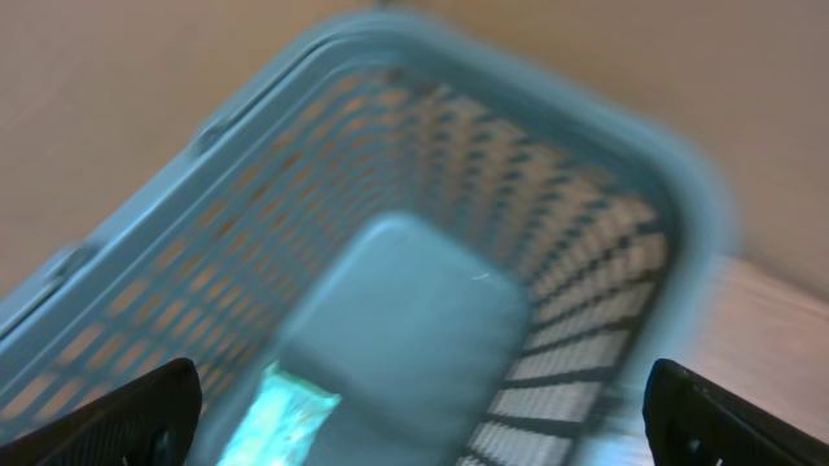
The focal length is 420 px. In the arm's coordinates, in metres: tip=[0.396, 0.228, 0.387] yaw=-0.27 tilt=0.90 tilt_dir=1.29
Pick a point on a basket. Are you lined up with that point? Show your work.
Basket: pixel (424, 231)
Spot straight below the gripper: (409, 424)
Gap right in the picture ≈ 0.014 m
Gap up in the picture ≈ 0.206 m
Picture right, in the arm's axes = (cos(yaw), sin(yaw)) = (cos(-0.27), sin(-0.27)) = (0.964, -0.267)
Picture up, in the arm's axes = (-sin(yaw), cos(yaw)) = (0.267, 0.964)
Move = gap right × picture right + gap up × picture up = 0.014 × (0.964, -0.267) + 0.206 × (0.267, 0.964) = (0.068, 0.195) m
Goal = tip + move = (0.396, 0.228) + (0.068, 0.195) = (0.464, 0.423) m
Distance to move = √(0.068² + 0.195²) = 0.207 m
Lined up (within 0.02 m)? 0.207 ≥ 0.02, so no
